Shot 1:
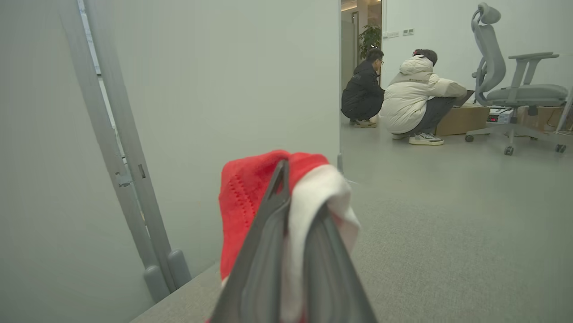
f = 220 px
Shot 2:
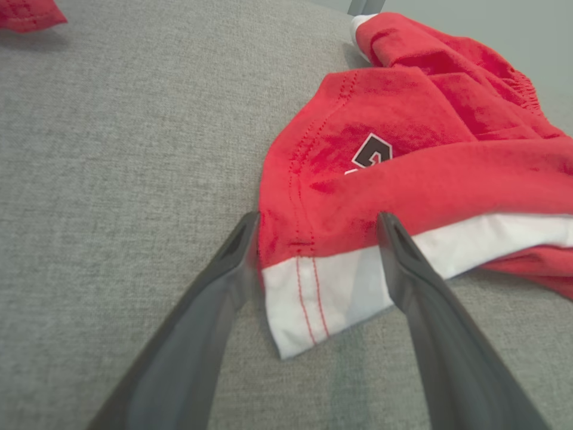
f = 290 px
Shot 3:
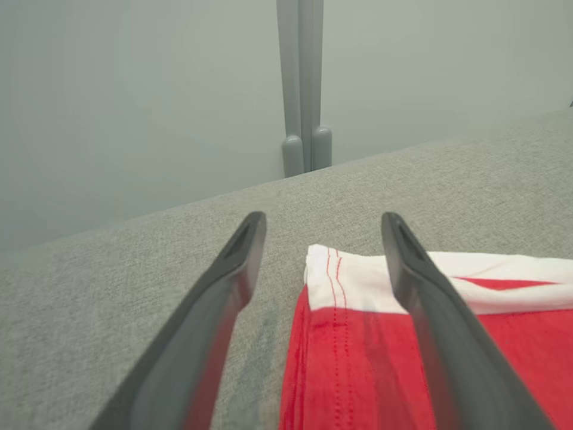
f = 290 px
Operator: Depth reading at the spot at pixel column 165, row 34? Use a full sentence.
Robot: From the viewpoint of this photo, the spot at pixel column 165, row 34 is 36.3 cm away.
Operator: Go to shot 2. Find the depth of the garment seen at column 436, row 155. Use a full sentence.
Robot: The camera sees the garment seen at column 436, row 155 at a depth of 11.9 cm.
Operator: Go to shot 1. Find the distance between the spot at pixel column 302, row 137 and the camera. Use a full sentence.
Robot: The distance from the camera to the spot at pixel column 302, row 137 is 93.0 cm.
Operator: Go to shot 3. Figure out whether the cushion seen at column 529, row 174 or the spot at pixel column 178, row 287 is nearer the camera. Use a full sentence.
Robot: Out of the spot at pixel column 178, row 287 and the cushion seen at column 529, row 174, closest to the camera is the spot at pixel column 178, row 287.
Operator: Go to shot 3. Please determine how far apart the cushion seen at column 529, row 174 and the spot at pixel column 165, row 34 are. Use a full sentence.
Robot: The direct distance between the cushion seen at column 529, row 174 and the spot at pixel column 165, row 34 works out to 43.7 cm.
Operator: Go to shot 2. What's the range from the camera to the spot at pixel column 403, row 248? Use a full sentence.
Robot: The spot at pixel column 403, row 248 has a depth from the camera of 8.7 cm.
